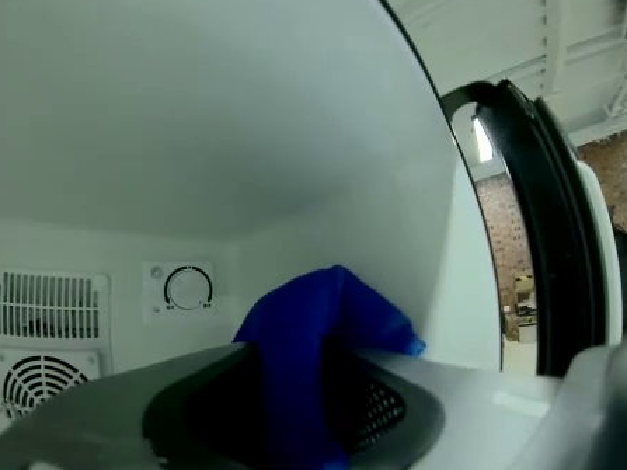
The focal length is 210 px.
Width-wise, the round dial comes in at 43 mm.
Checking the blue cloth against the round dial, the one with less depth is the blue cloth.
